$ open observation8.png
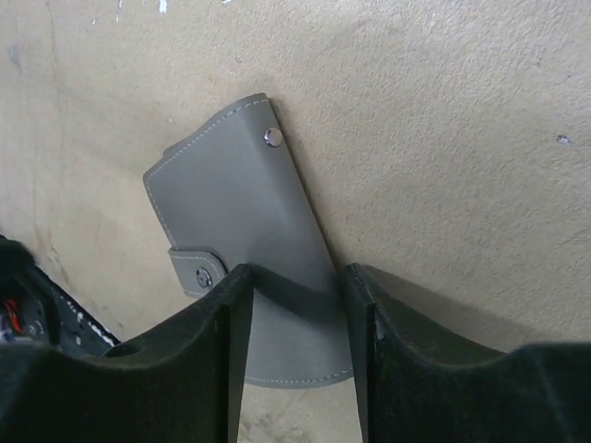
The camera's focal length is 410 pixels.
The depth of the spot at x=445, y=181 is 12.0 centimetres.
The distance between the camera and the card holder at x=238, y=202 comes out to 15.1 centimetres.
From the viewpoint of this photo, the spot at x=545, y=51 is 9.6 centimetres away.
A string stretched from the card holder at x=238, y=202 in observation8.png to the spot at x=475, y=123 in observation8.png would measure 8.3 centimetres.
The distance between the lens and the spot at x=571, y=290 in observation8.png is 10.9 centimetres.
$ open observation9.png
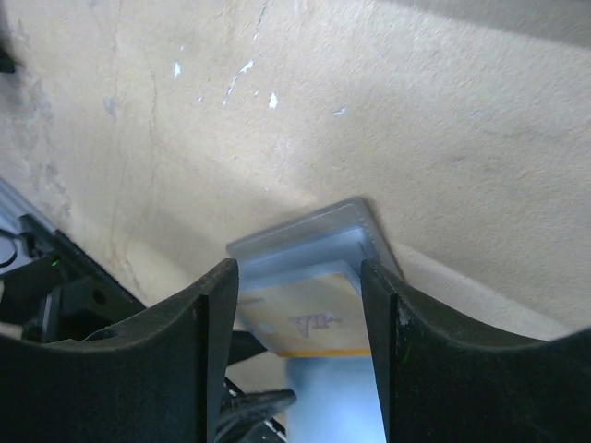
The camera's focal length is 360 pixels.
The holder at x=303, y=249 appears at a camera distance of 18.5 centimetres.
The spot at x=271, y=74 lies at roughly 17.1 centimetres from the camera.
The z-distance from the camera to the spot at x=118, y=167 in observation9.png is 28.3 centimetres.
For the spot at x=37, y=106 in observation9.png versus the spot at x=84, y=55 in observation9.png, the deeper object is the spot at x=37, y=106 in observation9.png.
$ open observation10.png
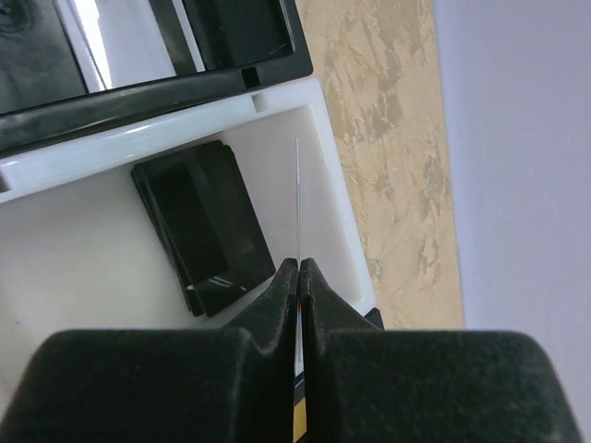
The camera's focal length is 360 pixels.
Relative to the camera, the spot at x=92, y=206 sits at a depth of 17.1 centimetres.
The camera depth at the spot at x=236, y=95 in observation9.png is 18.8 centimetres.
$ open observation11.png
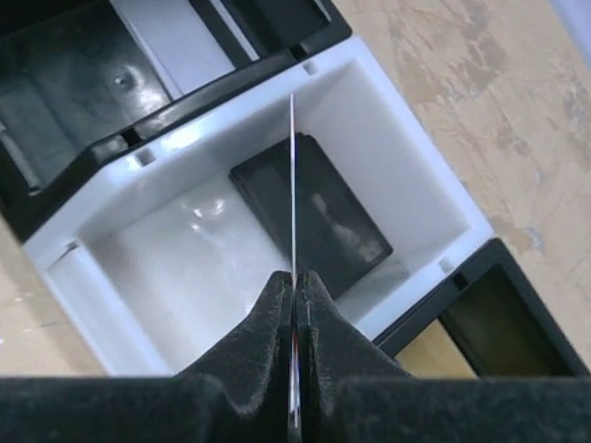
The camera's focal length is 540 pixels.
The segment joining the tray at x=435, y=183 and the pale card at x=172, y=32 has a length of 17.4 centimetres.
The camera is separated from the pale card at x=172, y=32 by 31.3 centimetres.
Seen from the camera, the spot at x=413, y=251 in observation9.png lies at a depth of 16.1 centimetres.
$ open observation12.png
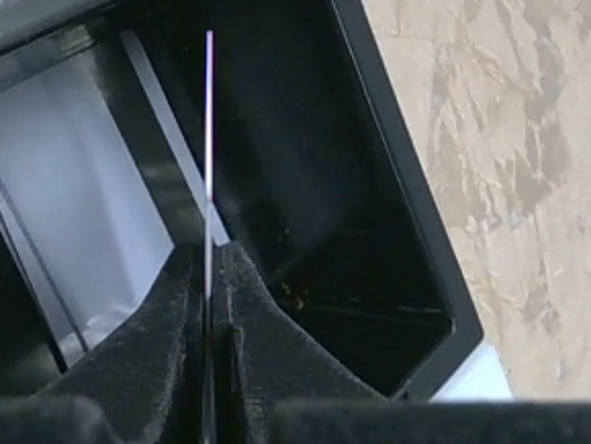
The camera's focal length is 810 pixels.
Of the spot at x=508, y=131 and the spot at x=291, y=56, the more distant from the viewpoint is the spot at x=508, y=131.
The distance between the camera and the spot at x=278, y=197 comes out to 21.9 centimetres.
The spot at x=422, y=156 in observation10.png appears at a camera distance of 35.6 centimetres.
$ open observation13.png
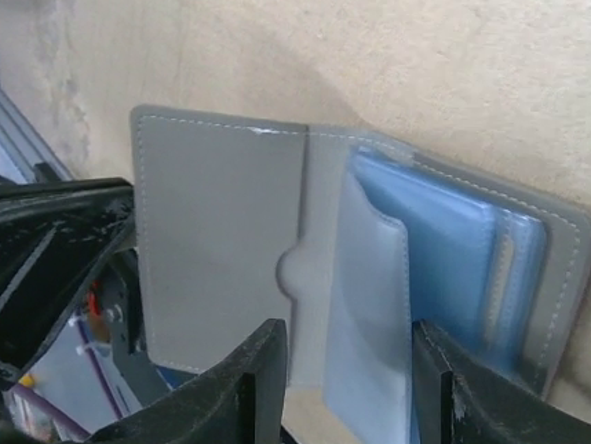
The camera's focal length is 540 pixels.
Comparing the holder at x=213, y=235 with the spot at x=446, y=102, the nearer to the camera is the spot at x=446, y=102.
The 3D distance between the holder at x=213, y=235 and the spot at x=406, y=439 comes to 9.3 centimetres.
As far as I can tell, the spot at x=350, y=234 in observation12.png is 20.6 centimetres from the camera.
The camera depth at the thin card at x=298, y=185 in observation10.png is 17.7 centimetres.
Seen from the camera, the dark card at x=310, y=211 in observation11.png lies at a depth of 31.0 centimetres.
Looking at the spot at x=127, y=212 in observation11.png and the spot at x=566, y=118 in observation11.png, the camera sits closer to the spot at x=127, y=212 in observation11.png.
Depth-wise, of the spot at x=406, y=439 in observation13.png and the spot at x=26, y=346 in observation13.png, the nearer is the spot at x=406, y=439 in observation13.png.
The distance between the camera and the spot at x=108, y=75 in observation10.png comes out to 16.9 centimetres.
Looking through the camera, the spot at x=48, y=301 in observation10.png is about 16.2 centimetres away.
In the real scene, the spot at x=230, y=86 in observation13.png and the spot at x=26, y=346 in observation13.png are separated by 13.1 centimetres, point to point.
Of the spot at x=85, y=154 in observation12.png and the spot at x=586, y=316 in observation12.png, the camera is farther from the spot at x=586, y=316 in observation12.png.
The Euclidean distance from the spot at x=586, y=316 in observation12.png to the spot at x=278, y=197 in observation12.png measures 22.4 centimetres.
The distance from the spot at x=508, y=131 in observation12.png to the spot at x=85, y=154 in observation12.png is 20.3 centimetres.
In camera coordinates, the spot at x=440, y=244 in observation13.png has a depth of 14.4 centimetres.
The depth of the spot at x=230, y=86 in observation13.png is 24.0 centimetres.
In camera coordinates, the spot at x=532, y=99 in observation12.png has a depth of 36.0 centimetres.
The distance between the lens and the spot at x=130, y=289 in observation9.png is 35.0 centimetres.
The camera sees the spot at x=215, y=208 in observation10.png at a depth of 20.5 centimetres.
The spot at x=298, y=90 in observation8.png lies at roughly 14.1 centimetres from the camera.
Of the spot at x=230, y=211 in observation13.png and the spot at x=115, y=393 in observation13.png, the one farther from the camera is the spot at x=115, y=393 in observation13.png.
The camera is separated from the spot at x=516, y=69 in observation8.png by 10.1 centimetres.
